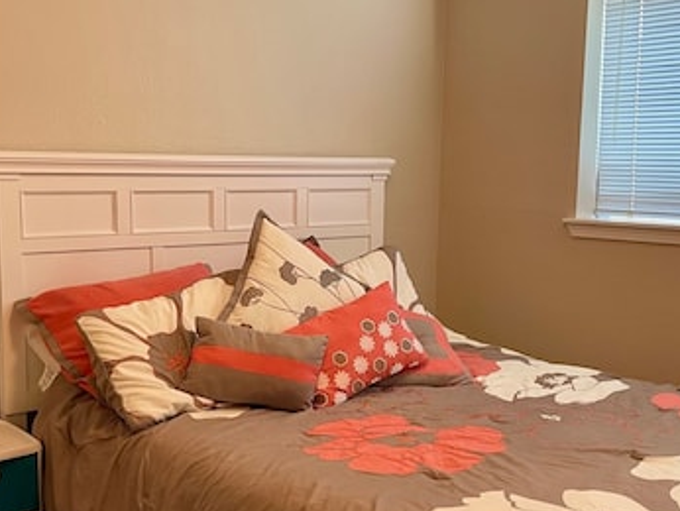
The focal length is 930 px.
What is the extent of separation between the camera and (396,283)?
10.8 ft

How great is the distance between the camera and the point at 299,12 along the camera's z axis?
3591 millimetres

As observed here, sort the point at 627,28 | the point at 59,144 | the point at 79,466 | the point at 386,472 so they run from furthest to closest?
the point at 627,28 > the point at 59,144 > the point at 79,466 > the point at 386,472

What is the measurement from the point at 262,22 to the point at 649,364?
1899mm

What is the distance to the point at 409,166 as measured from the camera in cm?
407

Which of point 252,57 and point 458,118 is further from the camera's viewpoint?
point 458,118

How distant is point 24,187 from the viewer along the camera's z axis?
2.80m

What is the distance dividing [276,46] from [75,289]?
1.28 metres

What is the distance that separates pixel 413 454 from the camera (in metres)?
2.16

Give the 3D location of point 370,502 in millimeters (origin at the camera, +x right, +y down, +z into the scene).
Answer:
(61, 495, 1852)

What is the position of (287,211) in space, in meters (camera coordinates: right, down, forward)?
(-0.20, -0.16, 3.54)

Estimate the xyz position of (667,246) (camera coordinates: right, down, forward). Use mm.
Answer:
(1168, -28, 3410)

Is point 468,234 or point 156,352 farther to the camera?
point 468,234

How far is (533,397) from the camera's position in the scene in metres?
2.75

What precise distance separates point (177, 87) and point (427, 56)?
1.28 metres

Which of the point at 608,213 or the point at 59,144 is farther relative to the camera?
the point at 608,213

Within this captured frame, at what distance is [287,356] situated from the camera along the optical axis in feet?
8.48

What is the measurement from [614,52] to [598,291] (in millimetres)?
913

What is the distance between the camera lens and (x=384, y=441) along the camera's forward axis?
2277 mm

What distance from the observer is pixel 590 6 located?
143 inches

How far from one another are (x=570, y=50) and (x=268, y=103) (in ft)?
3.87

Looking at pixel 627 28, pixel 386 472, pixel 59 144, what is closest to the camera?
pixel 386 472

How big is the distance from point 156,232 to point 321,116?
92 cm
